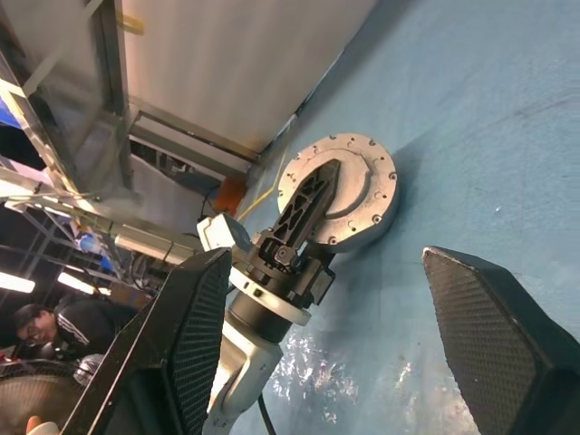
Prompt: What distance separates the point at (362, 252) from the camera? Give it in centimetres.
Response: 29.6 cm.

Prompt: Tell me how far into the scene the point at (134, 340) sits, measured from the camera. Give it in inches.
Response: 2.5 in.

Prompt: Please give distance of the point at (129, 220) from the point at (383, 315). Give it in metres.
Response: 0.934 m.

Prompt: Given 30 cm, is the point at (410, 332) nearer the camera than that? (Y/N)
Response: Y.

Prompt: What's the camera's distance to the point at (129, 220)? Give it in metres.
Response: 1.017 m.

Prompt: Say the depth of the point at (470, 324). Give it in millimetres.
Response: 80 mm.

